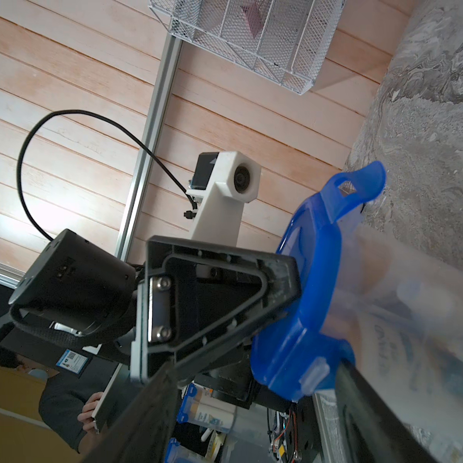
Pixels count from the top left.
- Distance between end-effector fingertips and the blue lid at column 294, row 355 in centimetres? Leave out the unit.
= 1.5
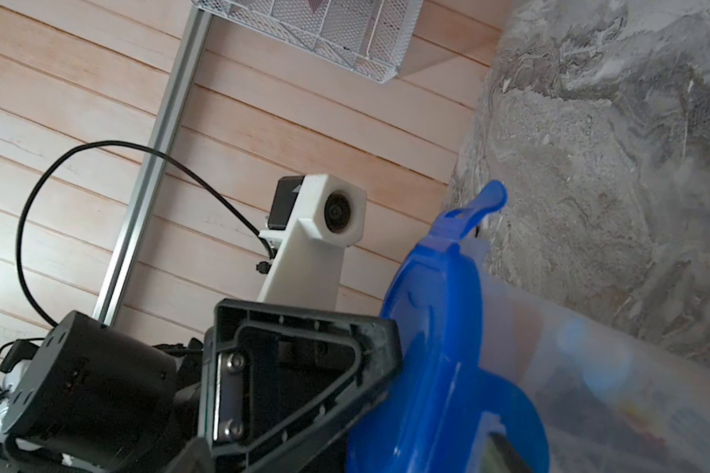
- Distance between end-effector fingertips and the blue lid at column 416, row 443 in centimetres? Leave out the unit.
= 2.5
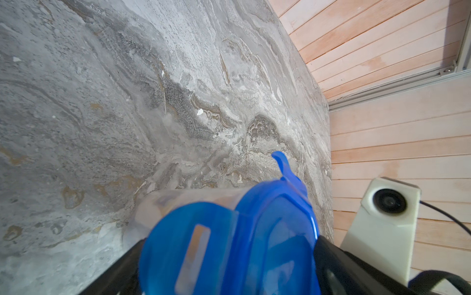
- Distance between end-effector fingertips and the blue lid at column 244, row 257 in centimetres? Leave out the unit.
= 2.3
